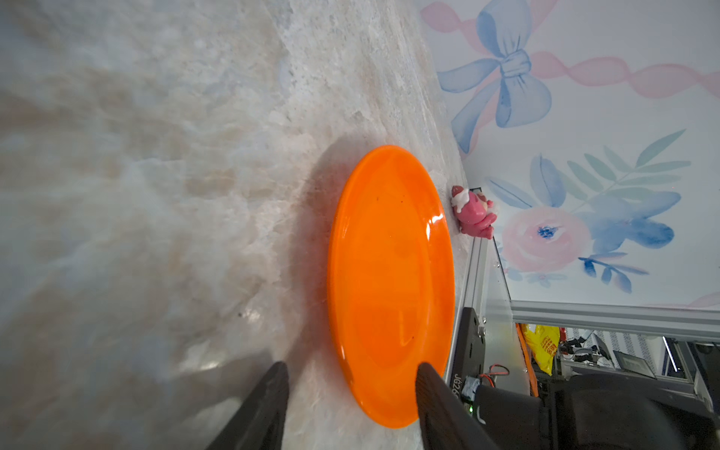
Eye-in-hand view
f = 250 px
1. What's the actual width across the pink toy at (473, 212)?
53 mm
2. Kindly provide the distance between the orange plate at (389, 273) and the pink toy at (473, 212).
161 mm
3. I want to know how far the pink toy at (473, 212) is from the camera.
276 mm
